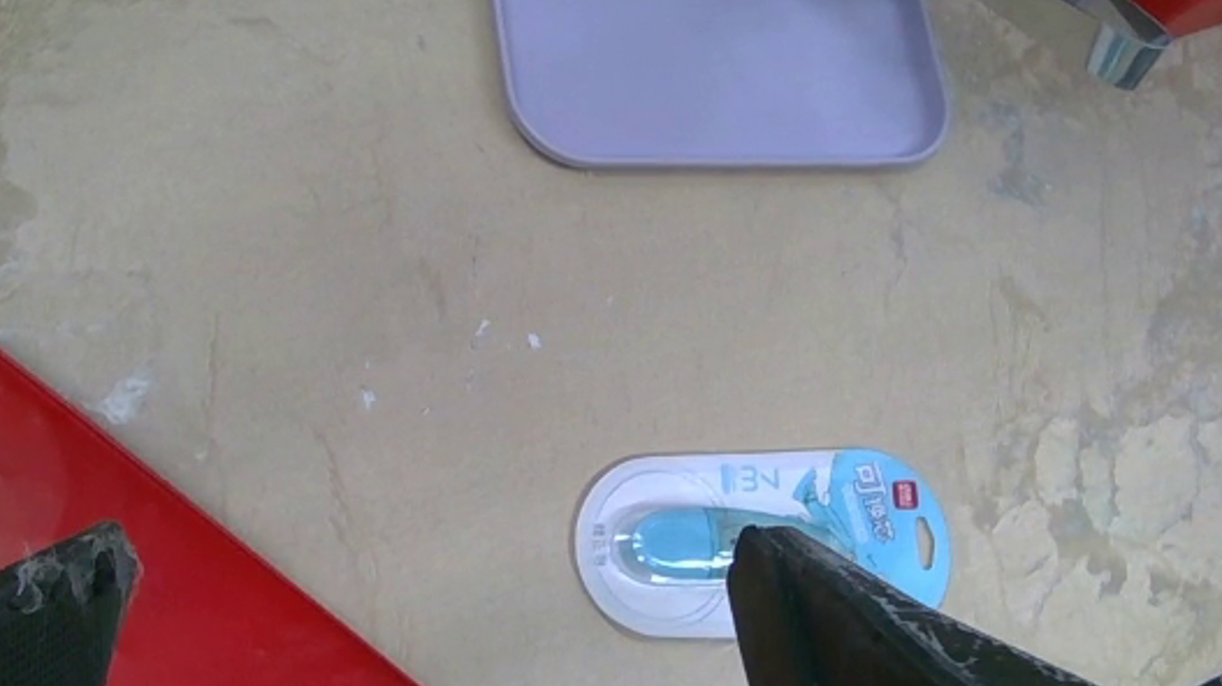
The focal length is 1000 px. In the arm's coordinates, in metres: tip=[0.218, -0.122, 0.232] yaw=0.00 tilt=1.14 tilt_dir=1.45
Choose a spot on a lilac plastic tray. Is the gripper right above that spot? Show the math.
Lilac plastic tray: pixel (710, 49)
Where the gripper would land: (330, 621)
Error right in the image ~ 0.159 m
Error up in the image ~ 0.256 m
Image right, in the arm's axes = (cos(yaw), sin(yaw)) = (cos(0.00), sin(0.00)) = (1.000, 0.000)
Image up, in the arm's axes = (-sin(yaw), cos(yaw)) = (0.000, 1.000)
Move = error right * image right + error up * image up = 0.159 * (1.000, 0.000) + 0.256 * (0.000, 1.000) = (0.159, 0.256) m
New position = tip + move = (0.218, -0.122) + (0.159, 0.256) = (0.377, 0.134) m
Length of the move = sqrt(0.159**2 + 0.256**2) = 0.301 m
Lined up (within 0.02 m)? 0.301 >= 0.02, so no
